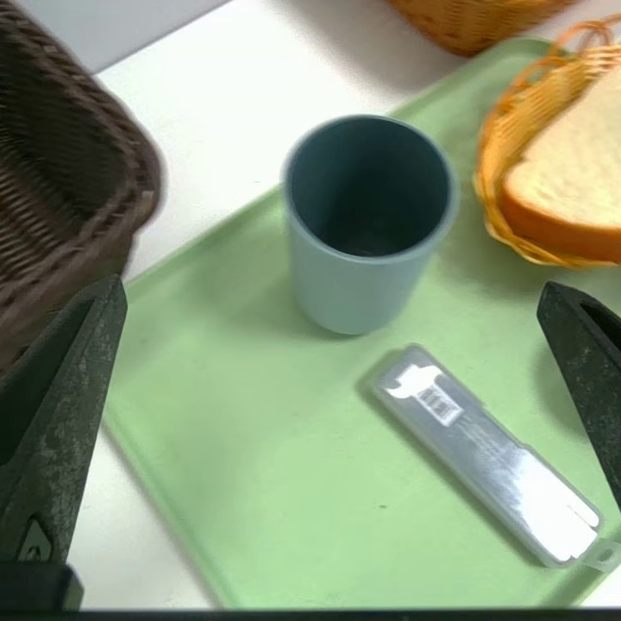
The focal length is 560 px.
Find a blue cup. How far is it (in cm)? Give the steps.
Position in the image: (370, 179)
Edges: (366, 115), (382, 326)
Span in the image = √((382 − 366)² + (326 − 115)²) = 212 px
Actual span ≈ 10.6 cm
Distance = focal length × actual span / span in the image = 560 × 10.6 / 212 = 28.0 cm
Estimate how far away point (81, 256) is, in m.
0.231
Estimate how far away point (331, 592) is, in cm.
26.6
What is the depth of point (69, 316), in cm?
10.3
